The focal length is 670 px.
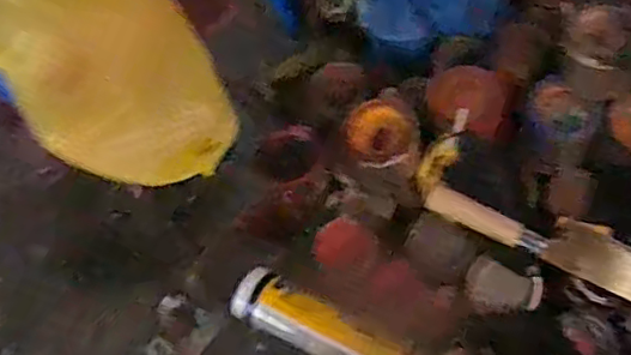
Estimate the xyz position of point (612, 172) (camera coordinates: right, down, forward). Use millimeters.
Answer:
(302, -4, 650)

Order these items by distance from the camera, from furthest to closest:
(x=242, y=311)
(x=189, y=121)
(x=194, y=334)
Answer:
(x=194, y=334) → (x=242, y=311) → (x=189, y=121)

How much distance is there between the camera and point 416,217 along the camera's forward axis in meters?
0.693

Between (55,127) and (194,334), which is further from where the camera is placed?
(194,334)

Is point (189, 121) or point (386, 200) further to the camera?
point (386, 200)

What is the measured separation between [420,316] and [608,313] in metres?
0.185

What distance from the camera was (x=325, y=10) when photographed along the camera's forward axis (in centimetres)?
158.0

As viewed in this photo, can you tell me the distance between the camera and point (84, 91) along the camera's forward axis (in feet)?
1.456

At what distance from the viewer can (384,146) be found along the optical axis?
66.8 cm

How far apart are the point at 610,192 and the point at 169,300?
1.144 metres

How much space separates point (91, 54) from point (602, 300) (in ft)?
1.625

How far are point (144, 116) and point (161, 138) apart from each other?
23 millimetres

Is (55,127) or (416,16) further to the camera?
(416,16)

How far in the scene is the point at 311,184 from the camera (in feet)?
2.511

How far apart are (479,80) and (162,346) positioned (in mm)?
1056

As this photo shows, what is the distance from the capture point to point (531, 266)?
0.635 meters

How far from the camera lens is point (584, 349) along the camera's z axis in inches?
24.15

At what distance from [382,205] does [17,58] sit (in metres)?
0.385

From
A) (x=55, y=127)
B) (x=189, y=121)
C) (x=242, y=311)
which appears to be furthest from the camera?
(x=242, y=311)

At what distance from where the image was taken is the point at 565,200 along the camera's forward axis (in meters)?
0.662

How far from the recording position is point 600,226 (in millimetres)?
653

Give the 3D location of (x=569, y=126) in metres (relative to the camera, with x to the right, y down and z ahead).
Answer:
(0.260, -0.051, 0.658)

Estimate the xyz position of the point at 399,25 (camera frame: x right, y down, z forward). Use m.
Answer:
(0.106, -0.190, 0.823)
